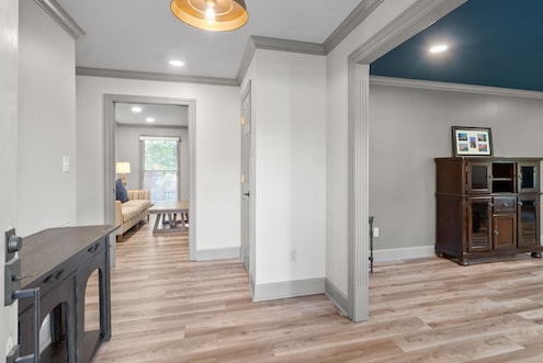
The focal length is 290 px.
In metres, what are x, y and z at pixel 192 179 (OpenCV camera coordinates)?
(-1.05, -0.04, 3.98)

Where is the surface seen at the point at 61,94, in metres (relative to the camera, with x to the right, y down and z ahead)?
(-1.73, -0.73, 2.48)

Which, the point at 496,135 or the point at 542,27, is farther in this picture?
the point at 496,135

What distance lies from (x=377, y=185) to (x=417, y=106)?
4.14ft

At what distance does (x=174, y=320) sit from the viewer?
8.10 feet

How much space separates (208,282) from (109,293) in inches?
46.9

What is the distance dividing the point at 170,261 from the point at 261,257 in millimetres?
1716

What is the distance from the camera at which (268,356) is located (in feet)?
6.51

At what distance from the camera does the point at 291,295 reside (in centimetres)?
284

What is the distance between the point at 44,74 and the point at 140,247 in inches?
117

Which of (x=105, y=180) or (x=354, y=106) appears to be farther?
(x=105, y=180)

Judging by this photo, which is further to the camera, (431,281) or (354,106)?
(431,281)

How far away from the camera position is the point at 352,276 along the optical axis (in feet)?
7.80

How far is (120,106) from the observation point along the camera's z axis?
599 cm

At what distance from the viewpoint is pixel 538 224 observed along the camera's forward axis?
3828mm

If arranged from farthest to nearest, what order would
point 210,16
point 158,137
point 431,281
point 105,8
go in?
1. point 158,137
2. point 431,281
3. point 105,8
4. point 210,16

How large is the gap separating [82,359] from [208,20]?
2.10 m

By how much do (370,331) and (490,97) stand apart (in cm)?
399

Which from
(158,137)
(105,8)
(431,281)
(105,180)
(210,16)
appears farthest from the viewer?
(158,137)

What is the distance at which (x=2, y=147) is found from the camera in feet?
2.44

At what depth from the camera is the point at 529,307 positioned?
253cm

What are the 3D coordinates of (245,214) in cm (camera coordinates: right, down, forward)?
(-31, 39, 359)

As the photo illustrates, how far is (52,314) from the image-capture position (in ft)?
7.41
